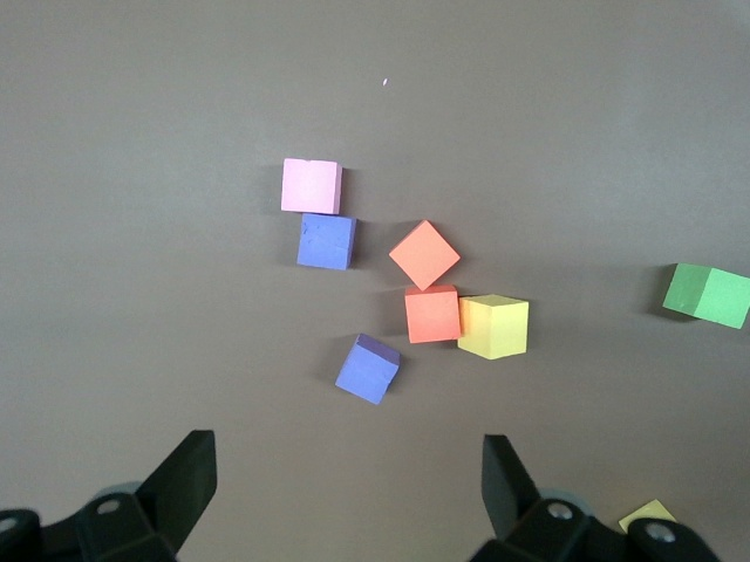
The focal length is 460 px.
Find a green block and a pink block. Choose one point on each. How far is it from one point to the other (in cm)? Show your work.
Green block: at (707, 293), depth ≈ 53.0 cm
Pink block: at (311, 184), depth ≈ 52.8 cm
Difference in the image plane ≈ 48.2 cm
Depth difference = 53.0 − 52.8 = 0.2 cm
Distance = √(difference in the image plane² + depth difference²) = √(48.2² + 0.2²) = 48.2 cm
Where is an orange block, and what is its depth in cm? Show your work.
Location: (423, 254)
Edge pixels: (406, 235), (442, 274)
Apparent size = √((442 − 406)² + (274 − 235)²) = 53 px
Physical size ≈ 6.2 cm
Distance from the camera = focal length × physical size ÷ apparent size = 460 × 6.2 ÷ 53 = 53.8 cm
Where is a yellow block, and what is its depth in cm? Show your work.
Location: (493, 319)
Edge pixels: (461, 325), (526, 328)
Apparent size = √((526 − 461)² + (328 − 325)²) = 65 px
Physical size ≈ 7.7 cm
Distance from the camera = focal length × physical size ÷ apparent size = 460 × 7.7 ÷ 65 = 54.5 cm
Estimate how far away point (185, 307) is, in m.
0.616
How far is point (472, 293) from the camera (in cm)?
60.1
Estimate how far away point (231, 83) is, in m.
0.571
